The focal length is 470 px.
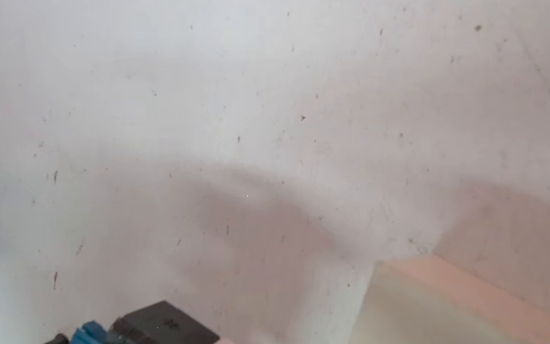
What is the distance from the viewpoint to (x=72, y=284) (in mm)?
289

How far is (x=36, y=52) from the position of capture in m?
0.353

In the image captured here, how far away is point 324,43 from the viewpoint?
7.06 inches

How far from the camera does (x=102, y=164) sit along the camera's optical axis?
0.278m

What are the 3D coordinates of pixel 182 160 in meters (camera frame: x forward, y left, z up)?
(0.229, 0.044, 0.006)

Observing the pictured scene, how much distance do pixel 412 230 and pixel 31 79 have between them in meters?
0.317

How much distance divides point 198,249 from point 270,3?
108 mm

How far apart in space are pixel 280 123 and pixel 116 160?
121 millimetres

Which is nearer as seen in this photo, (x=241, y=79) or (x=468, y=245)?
(x=468, y=245)

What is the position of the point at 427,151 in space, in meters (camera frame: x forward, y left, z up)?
(0.150, -0.050, 0.006)

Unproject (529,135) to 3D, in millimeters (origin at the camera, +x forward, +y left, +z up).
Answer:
(131, -73, 10)

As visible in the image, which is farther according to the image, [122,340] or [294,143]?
[294,143]

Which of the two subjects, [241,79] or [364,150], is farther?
[241,79]

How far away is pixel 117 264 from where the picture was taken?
10.16 inches

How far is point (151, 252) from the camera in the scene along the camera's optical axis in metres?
0.239

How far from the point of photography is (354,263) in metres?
0.165

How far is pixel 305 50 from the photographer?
0.186 metres

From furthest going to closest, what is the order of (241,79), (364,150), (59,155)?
(59,155) > (241,79) > (364,150)

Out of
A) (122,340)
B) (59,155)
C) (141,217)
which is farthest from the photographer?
(59,155)

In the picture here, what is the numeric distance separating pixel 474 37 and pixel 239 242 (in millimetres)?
119

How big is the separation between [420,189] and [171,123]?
135mm

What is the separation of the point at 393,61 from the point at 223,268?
108 millimetres

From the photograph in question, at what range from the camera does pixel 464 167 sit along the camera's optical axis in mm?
142
